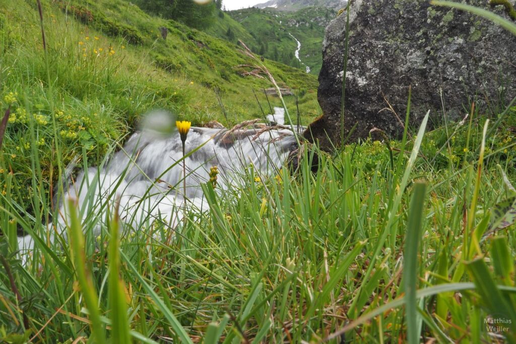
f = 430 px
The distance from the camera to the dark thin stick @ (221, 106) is 2.1m.
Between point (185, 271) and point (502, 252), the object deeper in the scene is point (185, 271).
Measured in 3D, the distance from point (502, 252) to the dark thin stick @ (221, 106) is 1.4m.
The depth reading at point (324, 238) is 1.5m.
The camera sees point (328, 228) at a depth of 1.6m.
